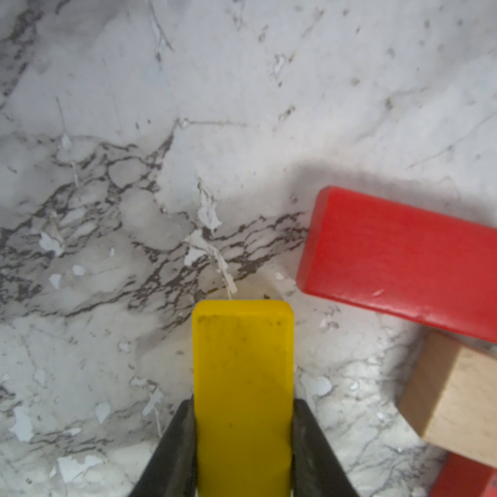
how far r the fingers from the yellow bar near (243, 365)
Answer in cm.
2.5 cm from the fingertips.
